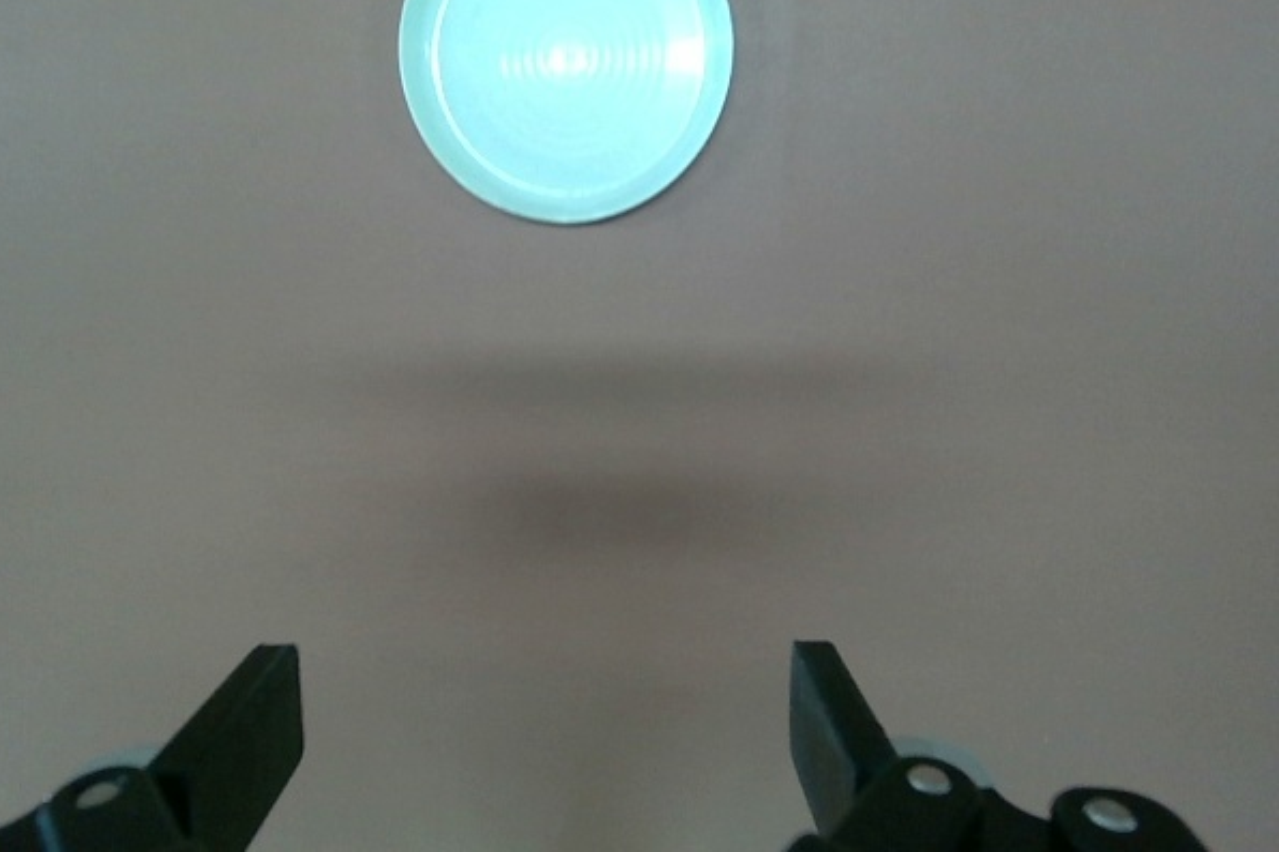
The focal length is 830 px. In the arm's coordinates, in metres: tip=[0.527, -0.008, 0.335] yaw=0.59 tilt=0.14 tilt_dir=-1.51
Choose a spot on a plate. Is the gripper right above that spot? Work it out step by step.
Plate: pixel (565, 41)
Going straight down, the gripper lands at: (623, 329)
Gap right in the image ≈ -0.032 m
Gap up in the image ≈ 0.165 m
Image right, in the arm's axes = (cos(yaw), sin(yaw)) = (cos(0.59), sin(0.59)) = (0.831, 0.556)
Image up, in the arm's axes = (-sin(yaw), cos(yaw)) = (-0.556, 0.831)
Move = gap right × image right + gap up × image up = -0.032 × (0.831, 0.556) + 0.165 × (-0.556, 0.831) = (-0.118, 0.119) m
Goal = tip + move = (0.527, -0.008) + (-0.118, 0.119) = (0.409, 0.111) m
Distance to move = √((-0.118)² + 0.119²) = 0.168 m
Lined up (within 0.02 m)? 0.168 ≥ 0.02, so no
